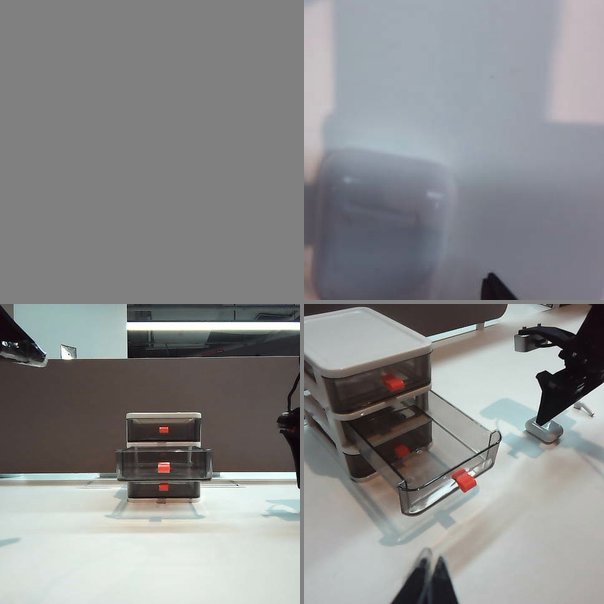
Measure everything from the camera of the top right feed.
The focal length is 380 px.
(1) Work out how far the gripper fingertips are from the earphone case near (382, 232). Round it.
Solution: 3 cm
